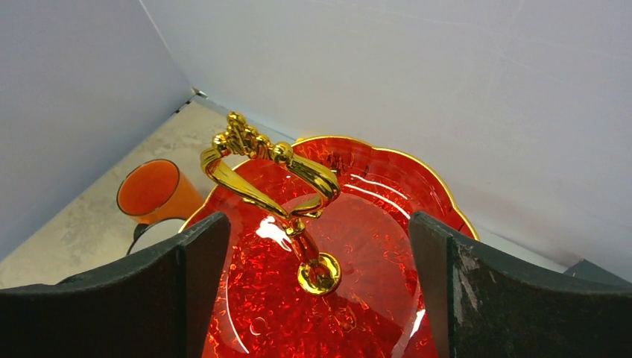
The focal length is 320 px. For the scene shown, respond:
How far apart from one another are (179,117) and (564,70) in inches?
23.49

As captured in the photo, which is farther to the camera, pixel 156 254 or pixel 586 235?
pixel 586 235

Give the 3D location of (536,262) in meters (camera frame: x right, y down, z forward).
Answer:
(0.253, 0.092, 0.377)

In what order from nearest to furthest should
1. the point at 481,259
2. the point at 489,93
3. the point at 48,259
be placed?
the point at 481,259 → the point at 489,93 → the point at 48,259

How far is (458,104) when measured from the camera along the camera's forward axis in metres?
0.315

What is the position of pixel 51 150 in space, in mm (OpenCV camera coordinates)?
(-447, -56, 527)

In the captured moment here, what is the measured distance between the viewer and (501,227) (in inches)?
15.70

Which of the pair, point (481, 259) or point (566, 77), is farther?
point (566, 77)

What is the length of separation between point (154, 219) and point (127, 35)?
0.359 m

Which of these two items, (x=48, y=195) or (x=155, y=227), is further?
(x=48, y=195)

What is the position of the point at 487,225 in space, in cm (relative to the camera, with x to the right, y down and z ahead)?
(21.1, 5.2, 41.0)

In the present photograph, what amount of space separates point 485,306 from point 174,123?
64.2cm

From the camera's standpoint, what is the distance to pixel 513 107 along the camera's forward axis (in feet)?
0.927

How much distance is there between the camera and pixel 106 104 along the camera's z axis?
0.568 metres

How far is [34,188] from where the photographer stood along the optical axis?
52.8 cm

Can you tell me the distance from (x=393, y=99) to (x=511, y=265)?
0.305 meters

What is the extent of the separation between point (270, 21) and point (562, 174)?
0.355 meters

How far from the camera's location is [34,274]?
47.3 centimetres

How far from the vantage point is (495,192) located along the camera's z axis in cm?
36.9

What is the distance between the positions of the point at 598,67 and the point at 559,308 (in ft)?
0.808

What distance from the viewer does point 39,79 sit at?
480mm

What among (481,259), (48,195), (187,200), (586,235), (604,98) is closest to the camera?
(481,259)

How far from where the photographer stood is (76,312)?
59mm
